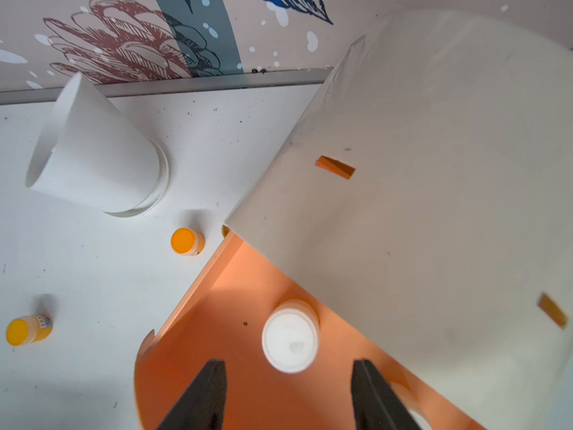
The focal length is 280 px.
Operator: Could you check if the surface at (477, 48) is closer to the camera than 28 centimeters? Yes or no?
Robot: yes
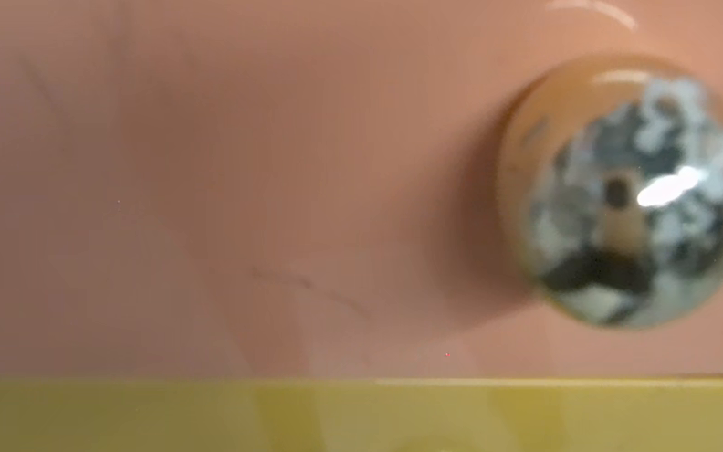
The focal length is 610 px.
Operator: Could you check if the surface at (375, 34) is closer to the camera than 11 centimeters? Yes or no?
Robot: yes
